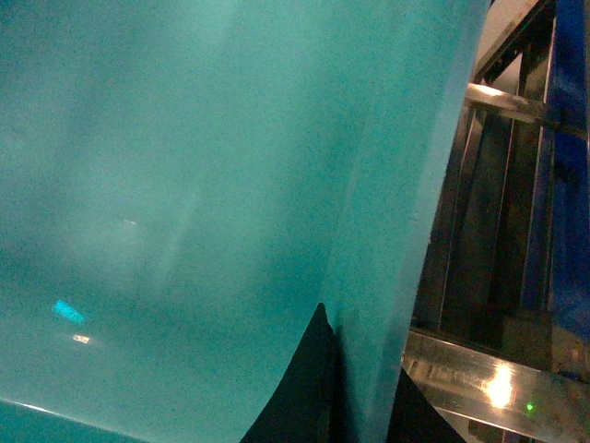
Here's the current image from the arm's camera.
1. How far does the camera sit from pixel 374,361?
6.7 centimetres.
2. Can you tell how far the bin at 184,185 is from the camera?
16.7 centimetres.
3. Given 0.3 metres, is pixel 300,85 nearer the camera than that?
Yes.
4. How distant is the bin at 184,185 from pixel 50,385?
9.9 centimetres.
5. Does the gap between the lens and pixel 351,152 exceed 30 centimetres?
No.
